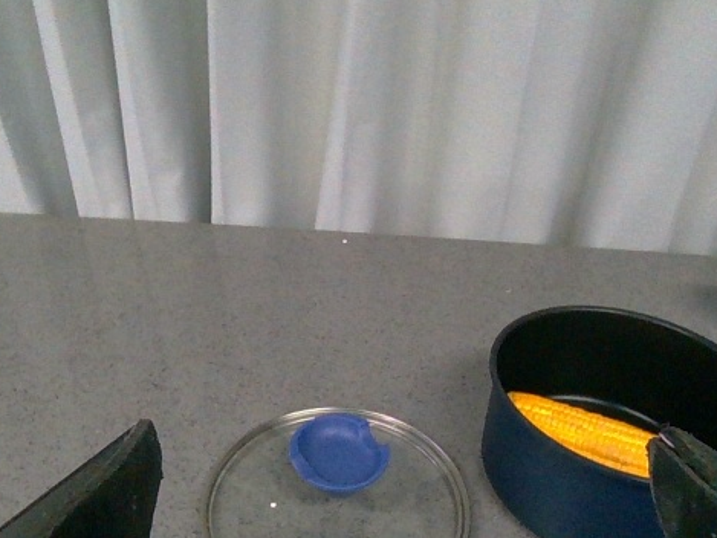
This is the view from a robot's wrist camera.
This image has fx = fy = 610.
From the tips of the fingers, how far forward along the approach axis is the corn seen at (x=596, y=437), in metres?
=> 0.219 metres.
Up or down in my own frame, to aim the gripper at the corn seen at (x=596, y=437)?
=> Down.
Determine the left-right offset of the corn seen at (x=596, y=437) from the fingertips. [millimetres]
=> Right 153 millimetres.
